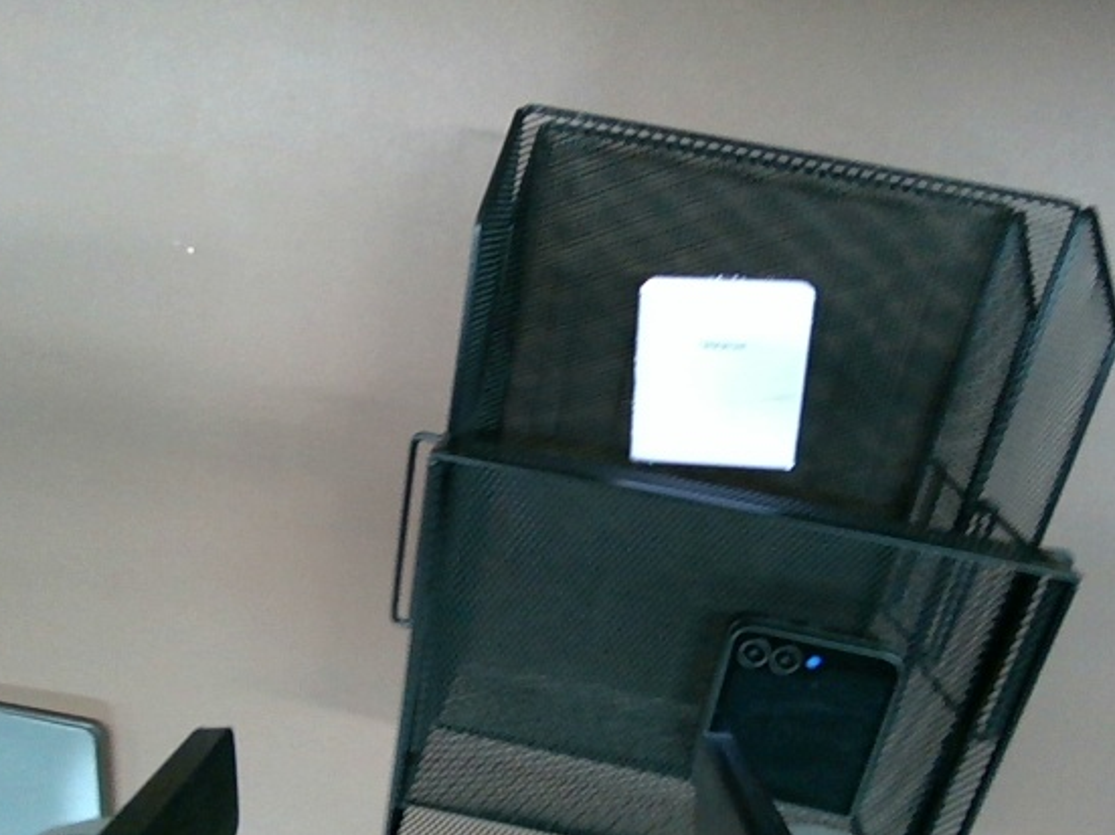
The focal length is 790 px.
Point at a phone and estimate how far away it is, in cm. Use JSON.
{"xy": [806, 698], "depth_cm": 33.0}
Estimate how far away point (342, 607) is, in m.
0.50
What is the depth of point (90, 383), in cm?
47.3
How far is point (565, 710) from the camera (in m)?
0.50
